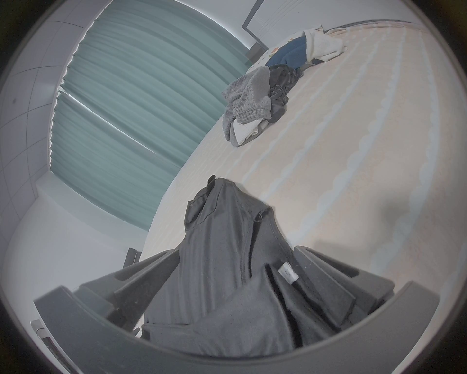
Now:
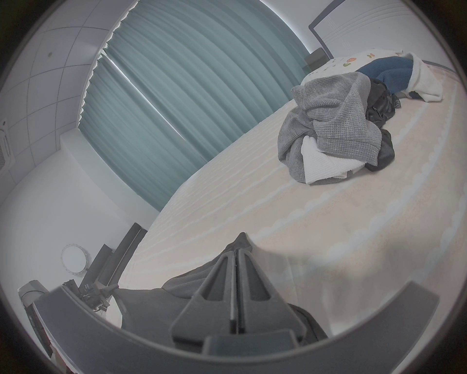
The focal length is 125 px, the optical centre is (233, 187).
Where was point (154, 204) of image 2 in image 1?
[142, 226]
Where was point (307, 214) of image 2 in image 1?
[241, 159]
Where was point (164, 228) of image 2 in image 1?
[159, 229]
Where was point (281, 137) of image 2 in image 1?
[223, 125]
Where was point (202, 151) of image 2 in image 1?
[174, 159]
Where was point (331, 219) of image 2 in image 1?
[251, 155]
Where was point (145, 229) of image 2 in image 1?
[140, 250]
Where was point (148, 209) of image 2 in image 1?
[138, 231]
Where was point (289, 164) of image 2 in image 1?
[230, 139]
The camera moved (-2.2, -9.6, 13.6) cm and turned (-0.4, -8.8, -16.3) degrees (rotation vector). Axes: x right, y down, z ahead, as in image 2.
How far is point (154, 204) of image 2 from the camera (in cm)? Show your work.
In image 1: (142, 226)
Lens distortion: too large to triangulate
Depth ≈ 223.1 cm
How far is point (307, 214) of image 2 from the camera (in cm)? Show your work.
In image 1: (241, 159)
Lens distortion: too large to triangulate
Depth ≈ 16.5 cm
